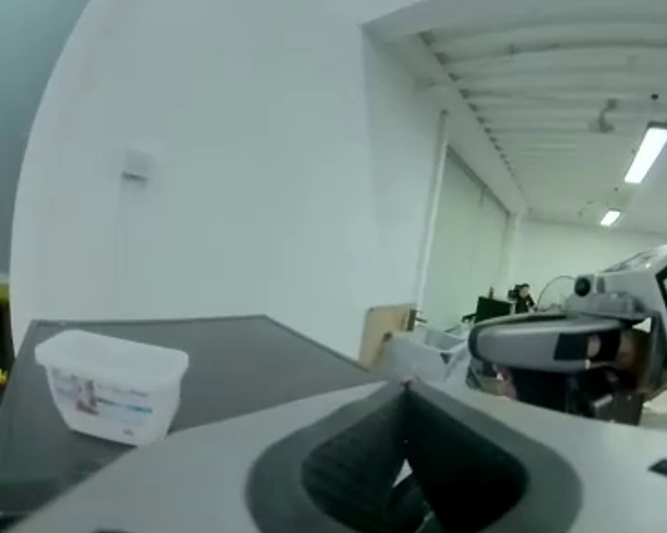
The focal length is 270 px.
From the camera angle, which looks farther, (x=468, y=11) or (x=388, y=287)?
(x=388, y=287)

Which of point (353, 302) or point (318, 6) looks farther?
point (353, 302)

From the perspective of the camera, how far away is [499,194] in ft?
12.558

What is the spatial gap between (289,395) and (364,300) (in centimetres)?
137.6

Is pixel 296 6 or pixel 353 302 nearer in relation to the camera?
pixel 296 6

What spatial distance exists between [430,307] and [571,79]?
2480 mm

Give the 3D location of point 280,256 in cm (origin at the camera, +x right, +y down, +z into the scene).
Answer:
(-24.5, -4.5, 129.5)

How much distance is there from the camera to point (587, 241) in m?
3.939

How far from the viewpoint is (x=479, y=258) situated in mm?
3667

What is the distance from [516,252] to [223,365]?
589.6cm

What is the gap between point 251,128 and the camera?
106.3cm

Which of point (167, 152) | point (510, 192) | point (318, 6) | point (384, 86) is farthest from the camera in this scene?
point (510, 192)

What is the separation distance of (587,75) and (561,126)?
31.91 inches

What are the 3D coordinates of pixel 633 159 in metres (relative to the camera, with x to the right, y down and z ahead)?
(2.483, -0.911, 1.362)

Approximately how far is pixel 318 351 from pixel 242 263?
67.0 centimetres

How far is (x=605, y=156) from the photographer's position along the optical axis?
188.3 centimetres

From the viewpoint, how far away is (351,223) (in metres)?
1.573

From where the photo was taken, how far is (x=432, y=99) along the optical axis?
1896 millimetres

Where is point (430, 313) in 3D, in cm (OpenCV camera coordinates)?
(102.5, 51.7, 282.1)

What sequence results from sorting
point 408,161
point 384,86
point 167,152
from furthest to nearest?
point 408,161
point 384,86
point 167,152

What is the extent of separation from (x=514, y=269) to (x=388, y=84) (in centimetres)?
491.4

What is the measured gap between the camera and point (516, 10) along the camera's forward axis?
813mm

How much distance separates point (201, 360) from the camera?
510mm
